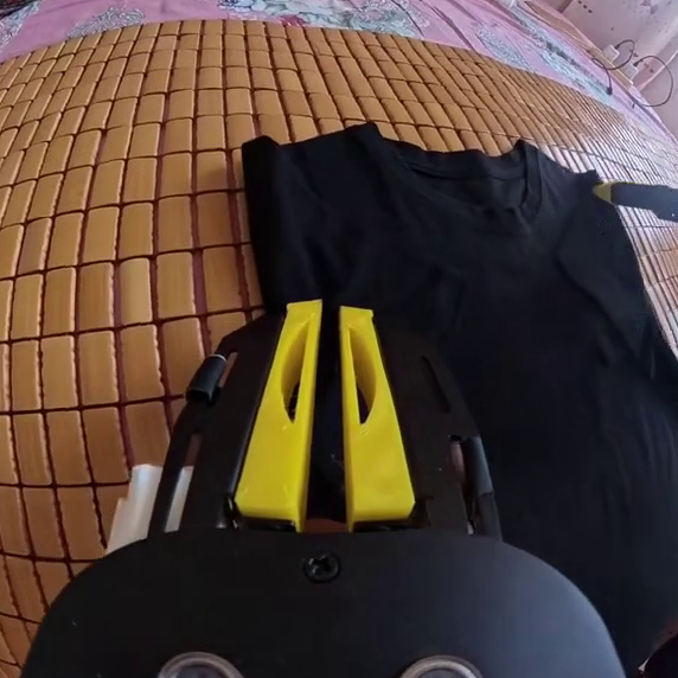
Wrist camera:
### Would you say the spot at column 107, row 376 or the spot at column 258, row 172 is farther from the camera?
the spot at column 258, row 172

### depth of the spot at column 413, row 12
around 37.5 cm

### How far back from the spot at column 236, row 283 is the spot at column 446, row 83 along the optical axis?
around 13.0 cm

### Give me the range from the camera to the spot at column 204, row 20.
around 25.2 cm

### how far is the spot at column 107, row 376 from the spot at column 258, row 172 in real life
around 14.8 cm

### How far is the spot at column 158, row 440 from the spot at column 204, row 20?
around 43.1 cm

